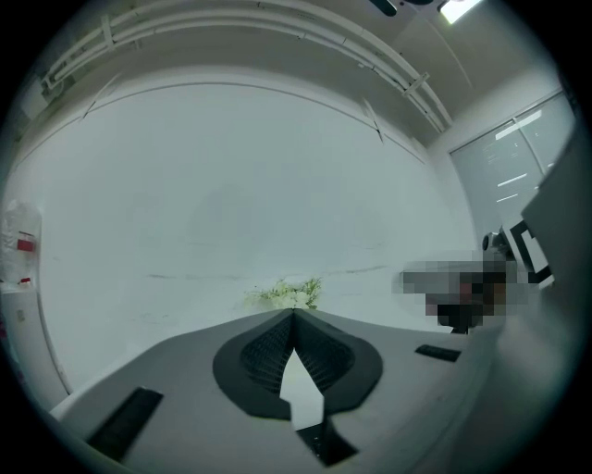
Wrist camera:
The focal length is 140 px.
distance point (369, 204) and the flowers near (288, 294)
around 633 mm
Point (190, 197) to point (309, 110), how far?
around 870 mm
is the camera less than 490 mm away from the flowers near (288, 294)
Reply YES or NO.
YES
Is point (273, 203) further back in the scene than point (369, 204)? Reply YES or NO.
NO
Depth of point (190, 197) from the viewer?
around 421 mm
Work out how far point (346, 190) is from point (363, 263).
around 368 mm
i need the depth for point (346, 190)
around 661 mm
Tell me by how much point (309, 110) is farther from the camera than point (363, 263).
around 100 mm
